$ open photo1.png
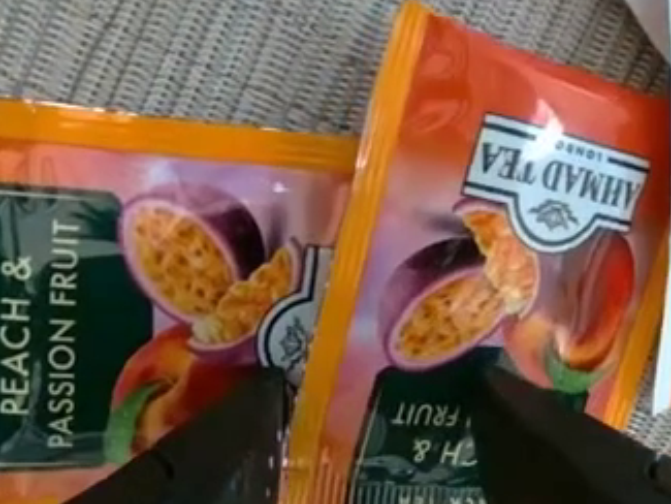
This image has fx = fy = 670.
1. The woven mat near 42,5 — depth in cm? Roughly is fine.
9 cm
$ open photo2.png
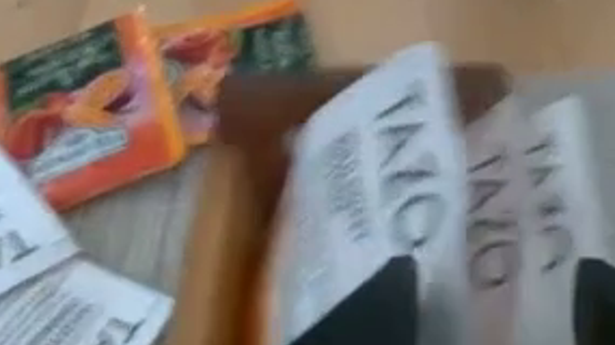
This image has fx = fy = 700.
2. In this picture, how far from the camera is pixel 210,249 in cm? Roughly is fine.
16 cm
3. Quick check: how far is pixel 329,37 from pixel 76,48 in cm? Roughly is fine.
9 cm
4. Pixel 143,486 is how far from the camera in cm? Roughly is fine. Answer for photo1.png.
6 cm
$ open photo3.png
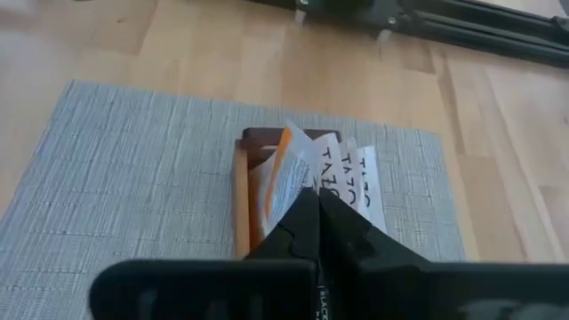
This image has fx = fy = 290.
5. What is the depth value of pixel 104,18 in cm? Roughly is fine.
28 cm
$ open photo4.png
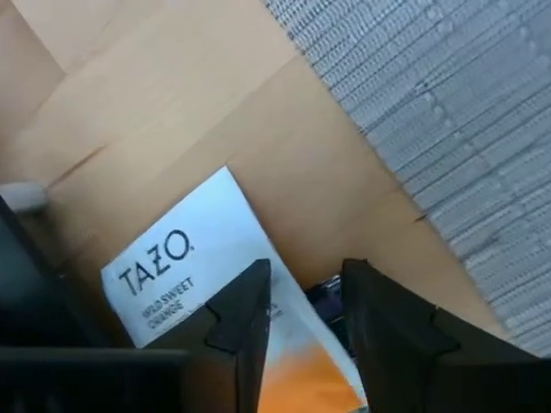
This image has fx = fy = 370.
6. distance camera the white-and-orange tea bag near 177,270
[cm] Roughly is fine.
12 cm
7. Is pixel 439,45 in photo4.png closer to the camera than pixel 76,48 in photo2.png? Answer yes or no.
yes
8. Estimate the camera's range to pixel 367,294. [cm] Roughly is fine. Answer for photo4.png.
8 cm
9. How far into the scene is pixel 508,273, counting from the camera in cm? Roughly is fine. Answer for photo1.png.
10 cm
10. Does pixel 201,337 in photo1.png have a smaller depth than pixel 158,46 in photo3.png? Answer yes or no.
yes
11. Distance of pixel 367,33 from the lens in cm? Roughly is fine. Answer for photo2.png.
28 cm
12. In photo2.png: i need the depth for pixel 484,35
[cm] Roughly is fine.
27 cm
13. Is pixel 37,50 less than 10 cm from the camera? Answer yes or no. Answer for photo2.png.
no
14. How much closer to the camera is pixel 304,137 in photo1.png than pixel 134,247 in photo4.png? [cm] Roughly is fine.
3 cm
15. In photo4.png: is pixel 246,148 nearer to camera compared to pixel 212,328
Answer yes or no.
no
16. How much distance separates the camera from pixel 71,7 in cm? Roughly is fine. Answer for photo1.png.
9 cm
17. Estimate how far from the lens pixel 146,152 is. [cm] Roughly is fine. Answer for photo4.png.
12 cm
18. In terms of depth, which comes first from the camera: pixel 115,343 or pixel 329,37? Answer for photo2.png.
pixel 115,343
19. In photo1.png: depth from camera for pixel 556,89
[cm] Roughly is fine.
10 cm
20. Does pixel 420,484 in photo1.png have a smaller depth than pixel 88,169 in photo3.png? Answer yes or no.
yes
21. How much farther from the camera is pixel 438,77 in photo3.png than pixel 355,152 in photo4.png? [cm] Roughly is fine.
24 cm
